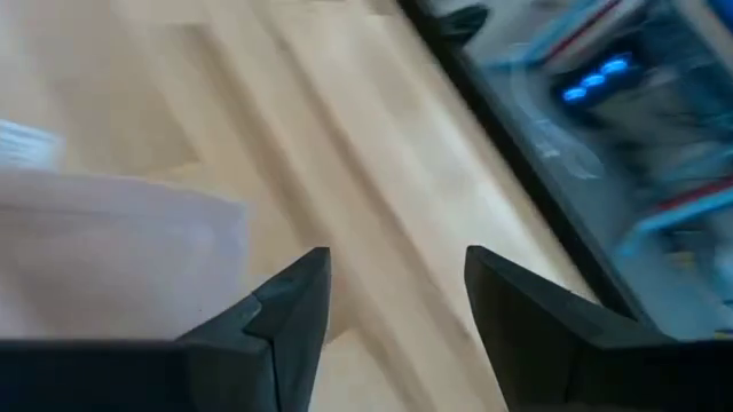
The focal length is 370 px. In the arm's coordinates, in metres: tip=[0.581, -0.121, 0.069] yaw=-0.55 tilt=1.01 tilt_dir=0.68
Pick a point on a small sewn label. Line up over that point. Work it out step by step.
Small sewn label: at (29, 144)
Spot straight below the gripper: (308, 326)
Gap right in the image ≈ -0.120 m
Gap up in the image ≈ 0.051 m
Image right, in the arm's axes = (cos(yaw), sin(yaw)) = (cos(-0.55), sin(-0.55)) = (0.853, -0.523)
Image up, in the arm's axes = (-sin(yaw), cos(yaw)) = (0.523, 0.853)
Move = gap right · image right + gap up · image up = -0.120 · (0.853, -0.523) + 0.051 · (0.523, 0.853) = (-0.076, 0.106) m
New position = tip + move = (0.581, -0.121) + (-0.076, 0.106) = (0.505, -0.015) m
Length of the move = √((-0.076)² + 0.106²) = 0.130 m
Lined up to begin with (within 0.02 m)? 0.130 ≥ 0.02, so no
